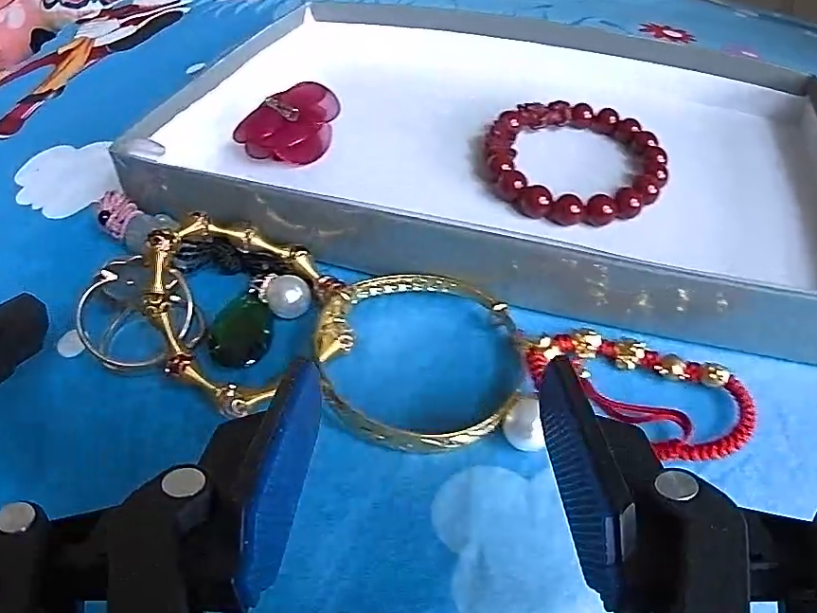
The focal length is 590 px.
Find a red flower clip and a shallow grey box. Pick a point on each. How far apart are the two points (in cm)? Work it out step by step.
Red flower clip: at (287, 122), depth ≈ 23.0 cm
Shallow grey box: at (614, 289), depth ≈ 16.1 cm
Gap in the image plane ≈ 12.6 cm
Depth gap = 23.0 - 16.1 = 6.9 cm
Distance = √(gap in the image plane² + depth gap²) = √(12.6² + 6.9²) = 14.4 cm
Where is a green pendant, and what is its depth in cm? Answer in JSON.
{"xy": [238, 337], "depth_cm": 16.8}
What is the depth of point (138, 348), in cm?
17.0
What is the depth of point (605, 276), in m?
0.16
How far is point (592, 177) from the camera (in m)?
0.23
